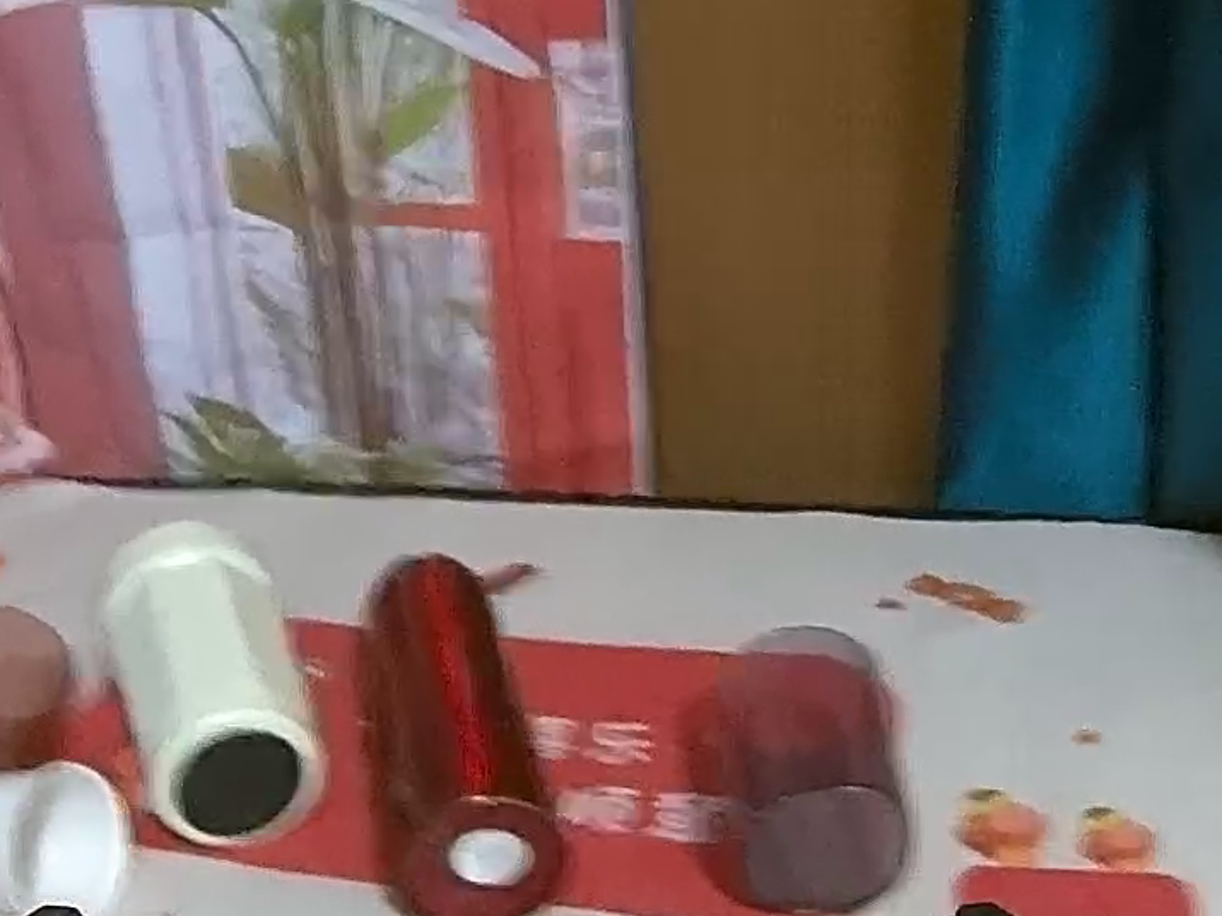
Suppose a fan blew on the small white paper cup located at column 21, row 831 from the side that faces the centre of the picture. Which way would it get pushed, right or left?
Left
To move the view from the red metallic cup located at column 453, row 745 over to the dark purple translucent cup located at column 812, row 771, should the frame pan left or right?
Right
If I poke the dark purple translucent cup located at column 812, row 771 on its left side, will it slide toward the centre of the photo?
No
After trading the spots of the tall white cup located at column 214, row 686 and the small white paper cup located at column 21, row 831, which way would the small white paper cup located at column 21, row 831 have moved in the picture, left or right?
Right
